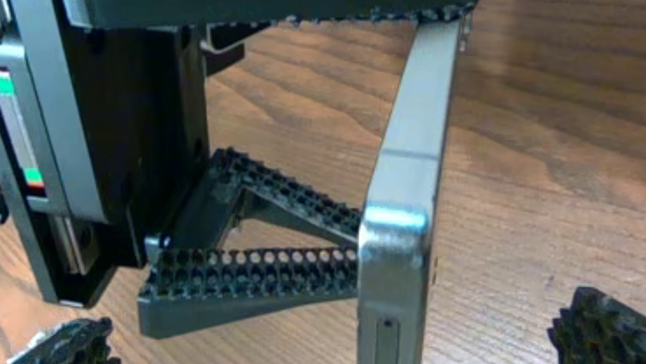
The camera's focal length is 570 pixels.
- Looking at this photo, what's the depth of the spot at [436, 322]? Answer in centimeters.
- 25.7 centimeters
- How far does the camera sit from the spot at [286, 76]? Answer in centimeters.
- 34.8 centimeters
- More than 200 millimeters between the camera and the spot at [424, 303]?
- No
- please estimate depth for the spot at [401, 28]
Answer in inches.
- 11.9 inches
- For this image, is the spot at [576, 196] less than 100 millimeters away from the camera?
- No
